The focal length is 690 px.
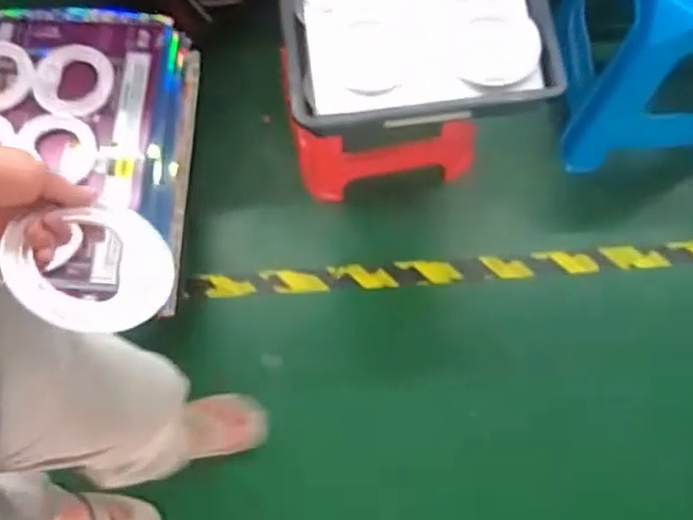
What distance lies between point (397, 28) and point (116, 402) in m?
0.62

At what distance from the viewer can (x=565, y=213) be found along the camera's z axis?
55.48 inches

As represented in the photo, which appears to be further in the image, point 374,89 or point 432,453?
point 432,453

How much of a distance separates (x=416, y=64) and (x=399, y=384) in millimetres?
720

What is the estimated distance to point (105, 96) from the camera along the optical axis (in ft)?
3.93

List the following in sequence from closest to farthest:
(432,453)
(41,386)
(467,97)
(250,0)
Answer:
(41,386), (467,97), (432,453), (250,0)

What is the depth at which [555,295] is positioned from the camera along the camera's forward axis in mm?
1375

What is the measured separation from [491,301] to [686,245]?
401 mm

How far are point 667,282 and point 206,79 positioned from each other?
1030 mm

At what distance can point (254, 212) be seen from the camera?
1.49 metres

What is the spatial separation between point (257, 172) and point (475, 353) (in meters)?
0.60

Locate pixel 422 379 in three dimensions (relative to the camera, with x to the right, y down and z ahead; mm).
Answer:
(157, 246, 1413)

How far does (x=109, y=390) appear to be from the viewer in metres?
0.74

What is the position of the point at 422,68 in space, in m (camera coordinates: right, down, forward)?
(0.103, -0.259, 0.926)

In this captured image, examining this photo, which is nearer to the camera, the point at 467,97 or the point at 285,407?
the point at 467,97

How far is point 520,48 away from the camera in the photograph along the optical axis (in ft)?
3.00

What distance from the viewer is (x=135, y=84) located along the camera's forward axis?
1.23m

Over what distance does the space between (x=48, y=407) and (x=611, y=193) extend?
1151 millimetres

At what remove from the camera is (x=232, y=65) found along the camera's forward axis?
1.44m

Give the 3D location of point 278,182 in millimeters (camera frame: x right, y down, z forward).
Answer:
(-144, -166, 1481)

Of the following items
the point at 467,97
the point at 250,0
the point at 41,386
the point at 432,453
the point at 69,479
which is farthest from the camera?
the point at 250,0

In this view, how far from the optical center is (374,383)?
143.6 centimetres

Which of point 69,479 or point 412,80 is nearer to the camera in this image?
point 412,80
